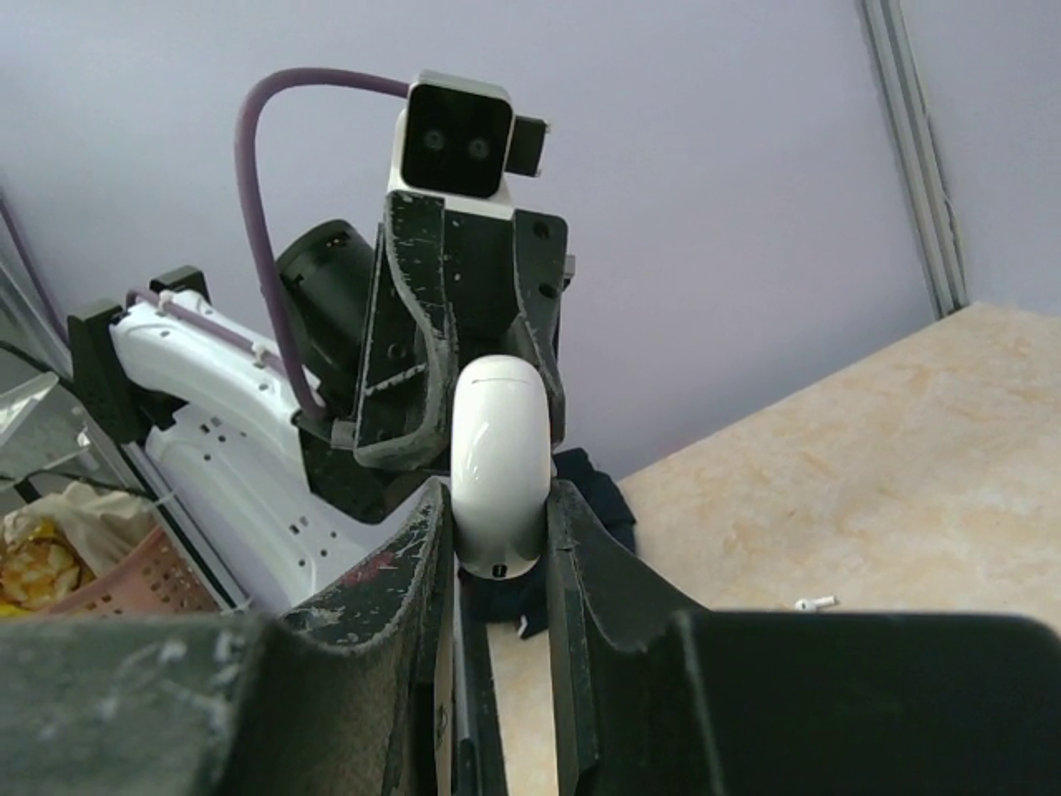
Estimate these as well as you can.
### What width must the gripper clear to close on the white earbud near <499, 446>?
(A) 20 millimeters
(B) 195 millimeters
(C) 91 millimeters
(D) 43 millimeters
(A) 20 millimeters

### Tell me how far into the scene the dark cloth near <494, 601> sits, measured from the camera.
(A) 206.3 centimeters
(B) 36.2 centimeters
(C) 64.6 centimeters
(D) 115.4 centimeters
(C) 64.6 centimeters

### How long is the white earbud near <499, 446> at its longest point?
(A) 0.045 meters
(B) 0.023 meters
(A) 0.045 meters

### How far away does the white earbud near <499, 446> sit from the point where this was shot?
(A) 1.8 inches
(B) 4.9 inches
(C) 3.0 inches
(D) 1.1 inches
(B) 4.9 inches

